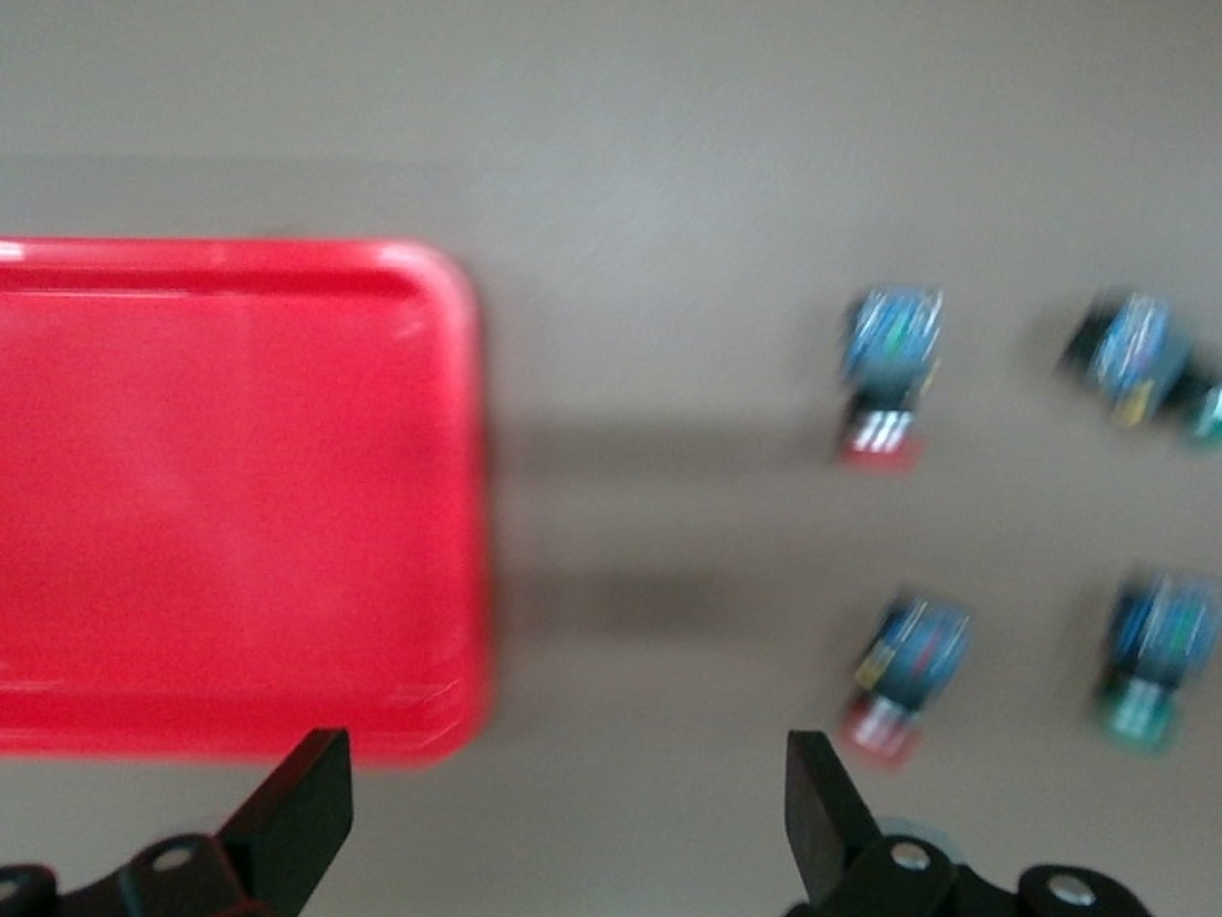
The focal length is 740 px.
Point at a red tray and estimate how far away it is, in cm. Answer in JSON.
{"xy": [243, 467], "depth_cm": 37.8}
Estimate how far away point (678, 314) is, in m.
0.362
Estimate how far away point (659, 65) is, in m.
0.338
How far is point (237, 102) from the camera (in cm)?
34.4
